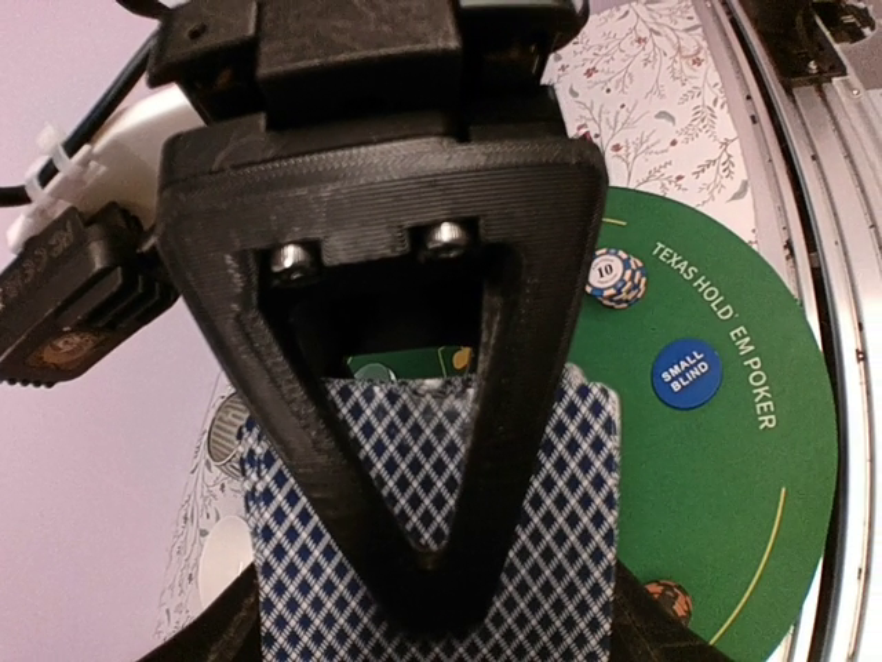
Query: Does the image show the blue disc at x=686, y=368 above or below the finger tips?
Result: Above.
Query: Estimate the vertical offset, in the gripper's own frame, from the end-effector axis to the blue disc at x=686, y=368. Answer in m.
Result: Down 0.058 m.
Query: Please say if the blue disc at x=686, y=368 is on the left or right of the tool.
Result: Right.
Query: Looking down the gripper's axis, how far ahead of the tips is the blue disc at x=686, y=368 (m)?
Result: 0.177 m.
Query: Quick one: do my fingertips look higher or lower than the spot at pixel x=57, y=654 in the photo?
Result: Higher.
